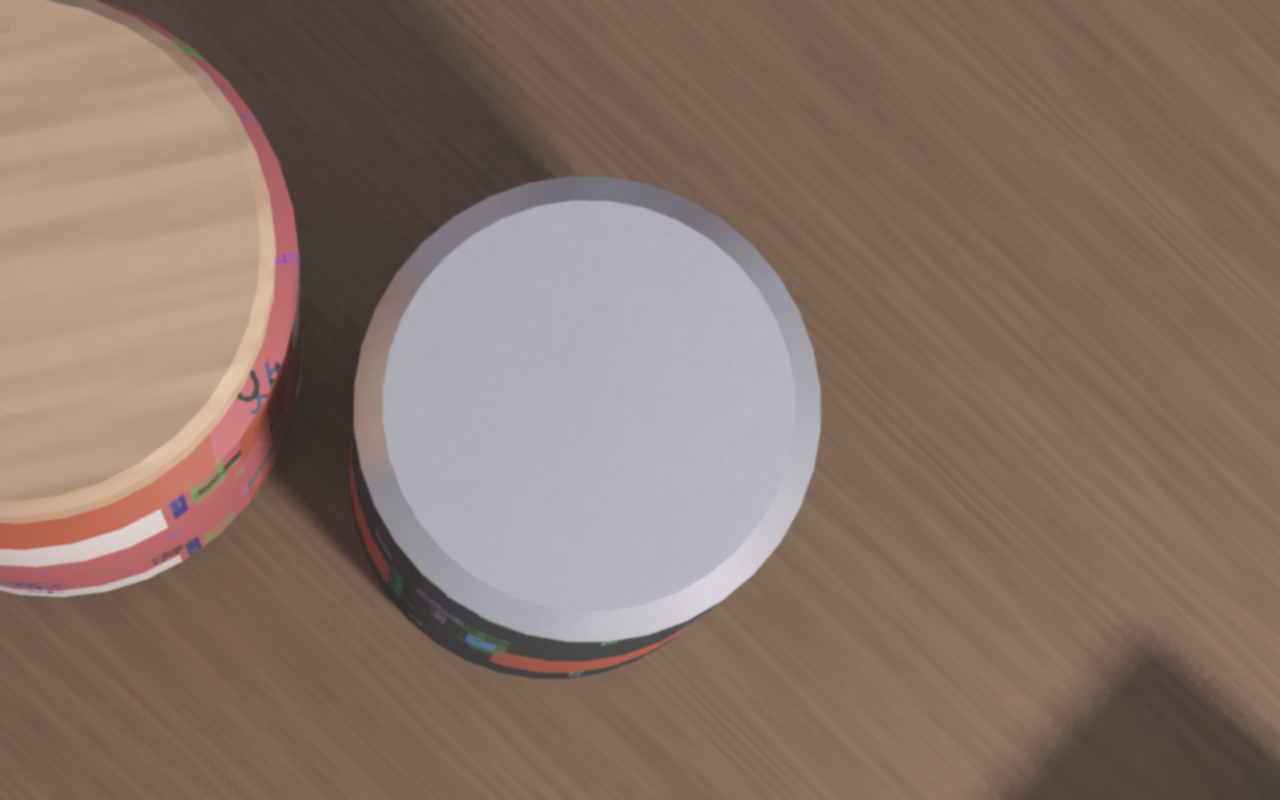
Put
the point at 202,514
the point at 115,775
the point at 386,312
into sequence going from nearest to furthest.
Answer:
the point at 386,312 < the point at 202,514 < the point at 115,775

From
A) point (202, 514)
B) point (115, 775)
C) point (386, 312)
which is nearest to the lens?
point (386, 312)

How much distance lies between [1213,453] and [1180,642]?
3.2 cm

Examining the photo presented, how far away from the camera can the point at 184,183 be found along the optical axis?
0.671m

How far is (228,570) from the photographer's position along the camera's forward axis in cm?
79.7

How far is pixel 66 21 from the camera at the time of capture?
67.2cm

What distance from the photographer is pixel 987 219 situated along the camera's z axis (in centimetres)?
81.1

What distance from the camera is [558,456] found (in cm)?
67.9

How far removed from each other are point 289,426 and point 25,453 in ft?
0.417

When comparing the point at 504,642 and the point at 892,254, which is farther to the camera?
the point at 892,254

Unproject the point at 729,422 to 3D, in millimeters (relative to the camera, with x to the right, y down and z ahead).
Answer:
(13, 3, 682)

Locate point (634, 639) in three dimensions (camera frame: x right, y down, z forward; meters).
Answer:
(-0.001, 0.034, 0.688)

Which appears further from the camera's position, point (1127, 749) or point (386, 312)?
point (1127, 749)

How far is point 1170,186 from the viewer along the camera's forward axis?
2.669 ft

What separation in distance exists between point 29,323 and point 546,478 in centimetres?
7.5

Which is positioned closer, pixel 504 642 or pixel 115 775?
pixel 504 642

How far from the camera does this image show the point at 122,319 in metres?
0.668

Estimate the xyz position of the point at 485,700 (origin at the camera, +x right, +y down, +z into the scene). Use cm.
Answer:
(-2.5, 4.9, 79.7)

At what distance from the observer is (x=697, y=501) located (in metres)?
0.680

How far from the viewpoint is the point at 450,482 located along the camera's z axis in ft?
2.225

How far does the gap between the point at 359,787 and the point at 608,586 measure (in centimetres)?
12.9

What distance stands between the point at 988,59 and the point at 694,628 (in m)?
0.108

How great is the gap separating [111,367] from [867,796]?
18.6 centimetres
